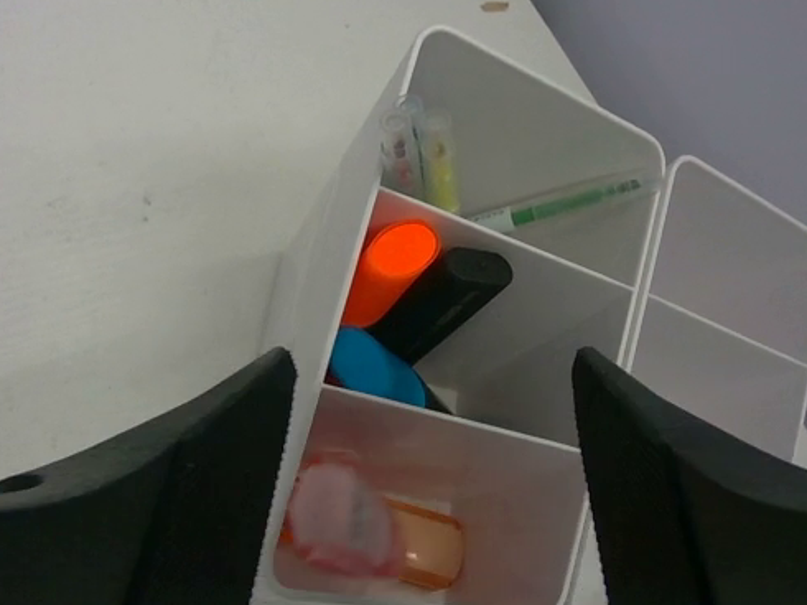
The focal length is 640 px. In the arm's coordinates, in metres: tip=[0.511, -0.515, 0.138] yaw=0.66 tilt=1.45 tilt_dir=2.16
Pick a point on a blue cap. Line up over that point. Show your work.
Blue cap: at (364, 368)
Where the gripper would land: (346, 456)
Gap right in the image ≈ -0.004 m
Gap up in the image ≈ 0.019 m
Image right, in the arm's axes = (cos(yaw), sin(yaw)) = (cos(0.66), sin(0.66)) = (0.790, 0.613)
Image up, in the arm's axes = (-sin(yaw), cos(yaw)) = (-0.613, 0.790)
Move = gap right × image right + gap up × image up = -0.004 × (0.790, 0.613) + 0.019 × (-0.613, 0.790) = (-0.015, 0.013) m
Goal = tip + move = (0.511, -0.515) + (-0.015, 0.013) = (0.496, -0.502) m
Length of the move = √((-0.015)² + 0.013²) = 0.01985 m
Lined up before moving (within 0.02 m)? 0.01985 < 0.02, so yes
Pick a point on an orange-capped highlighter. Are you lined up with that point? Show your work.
Orange-capped highlighter: at (405, 248)
Where the gripper would land: (346, 456)
Gap right in the image ≈ -0.004 m
Gap up in the image ≈ 0.045 m
Image right, in the arm's axes = (cos(yaw), sin(yaw)) = (cos(0.66), sin(0.66)) = (0.790, 0.613)
Image up, in the arm's axes = (-sin(yaw), cos(yaw)) = (-0.613, 0.790)
Move = gap right × image right + gap up × image up = -0.004 × (0.790, 0.613) + 0.045 × (-0.613, 0.790) = (-0.031, 0.033) m
Goal = tip + move = (0.511, -0.515) + (-0.031, 0.033) = (0.480, -0.482) m
Length of the move = √((-0.031)² + 0.033²) = 0.045 m
Lined up (within 0.02 m)? 0.045 ≥ 0.02, so no
